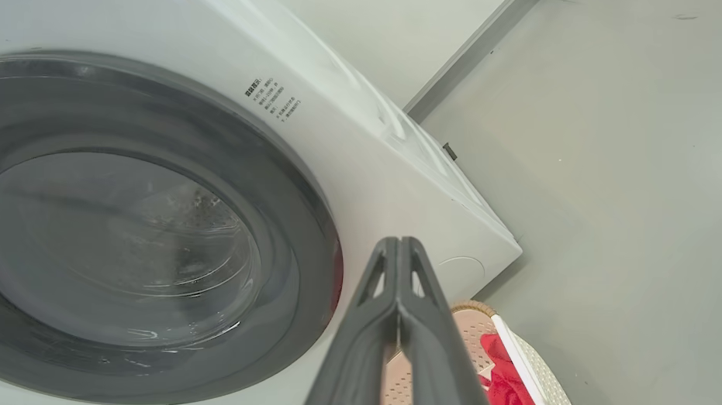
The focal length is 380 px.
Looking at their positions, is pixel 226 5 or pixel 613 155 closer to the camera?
pixel 226 5

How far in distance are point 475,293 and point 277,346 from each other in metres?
0.310

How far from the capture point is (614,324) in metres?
0.426

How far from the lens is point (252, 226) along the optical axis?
0.460 meters

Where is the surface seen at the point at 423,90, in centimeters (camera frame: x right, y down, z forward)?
(17.1, -30.3, 105.4)

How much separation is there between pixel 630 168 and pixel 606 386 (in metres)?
0.319

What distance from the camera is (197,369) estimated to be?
1.848ft

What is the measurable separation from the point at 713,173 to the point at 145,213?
0.704 m

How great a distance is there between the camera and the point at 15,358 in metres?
0.508

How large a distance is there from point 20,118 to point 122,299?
27.7 centimetres

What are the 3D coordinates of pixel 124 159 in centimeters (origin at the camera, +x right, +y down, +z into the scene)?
(-25.2, -4.4, 45.1)

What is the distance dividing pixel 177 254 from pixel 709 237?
0.661m

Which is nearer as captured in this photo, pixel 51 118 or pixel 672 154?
pixel 51 118

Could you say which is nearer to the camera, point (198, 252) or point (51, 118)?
point (51, 118)

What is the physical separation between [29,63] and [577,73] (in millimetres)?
802

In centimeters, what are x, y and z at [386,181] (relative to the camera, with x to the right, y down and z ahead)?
(3.1, -2.5, 47.0)

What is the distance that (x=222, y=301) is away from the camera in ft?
1.817

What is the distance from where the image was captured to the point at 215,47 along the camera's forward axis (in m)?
0.379

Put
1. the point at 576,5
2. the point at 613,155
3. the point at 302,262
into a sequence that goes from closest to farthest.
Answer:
the point at 302,262
the point at 613,155
the point at 576,5

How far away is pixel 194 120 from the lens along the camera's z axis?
387mm

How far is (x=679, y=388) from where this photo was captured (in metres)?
0.338

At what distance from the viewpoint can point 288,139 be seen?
425mm

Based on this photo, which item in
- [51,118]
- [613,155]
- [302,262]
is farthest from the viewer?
[613,155]
